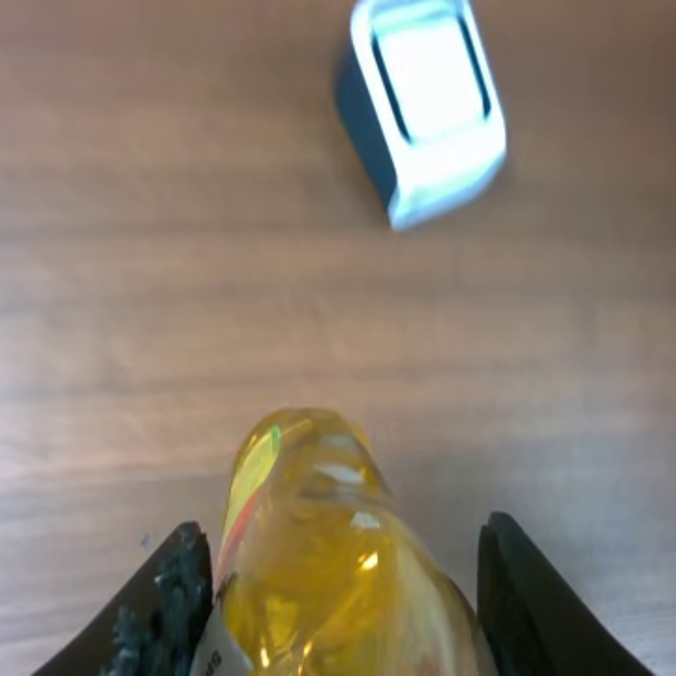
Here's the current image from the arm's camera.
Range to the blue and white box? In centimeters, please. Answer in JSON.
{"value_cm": 38.1}
